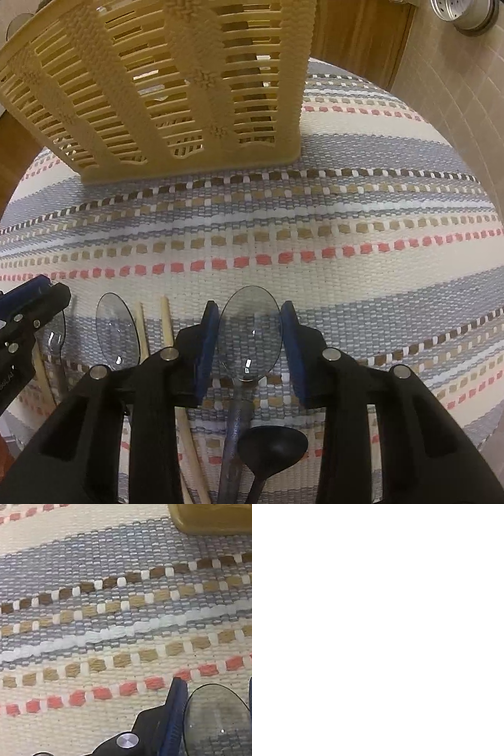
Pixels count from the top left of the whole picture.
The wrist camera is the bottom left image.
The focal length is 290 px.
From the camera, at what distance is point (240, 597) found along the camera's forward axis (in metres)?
0.143

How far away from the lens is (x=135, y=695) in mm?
137

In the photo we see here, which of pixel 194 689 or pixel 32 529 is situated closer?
pixel 194 689

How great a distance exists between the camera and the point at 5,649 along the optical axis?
0.514ft

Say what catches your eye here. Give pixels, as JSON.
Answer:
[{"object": "clear smoky plastic spoon", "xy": [219, 740]}]

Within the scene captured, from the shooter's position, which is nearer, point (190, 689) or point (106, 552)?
point (190, 689)

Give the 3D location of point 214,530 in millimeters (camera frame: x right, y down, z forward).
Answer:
(49, -58, 155)

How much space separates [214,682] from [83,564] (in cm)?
9.7

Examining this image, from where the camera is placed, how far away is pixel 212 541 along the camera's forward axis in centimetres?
15.7

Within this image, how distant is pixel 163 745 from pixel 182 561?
107mm

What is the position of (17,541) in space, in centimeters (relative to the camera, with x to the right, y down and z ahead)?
(-7.6, -5.6, 18.0)

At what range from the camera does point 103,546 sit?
0.166m

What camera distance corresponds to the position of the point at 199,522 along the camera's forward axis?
0.500ft

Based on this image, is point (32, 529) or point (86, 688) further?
point (32, 529)

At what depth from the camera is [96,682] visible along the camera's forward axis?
0.464ft

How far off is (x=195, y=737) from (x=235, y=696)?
0.091 ft

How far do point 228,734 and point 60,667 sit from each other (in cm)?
8.9

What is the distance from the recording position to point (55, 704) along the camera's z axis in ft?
0.463
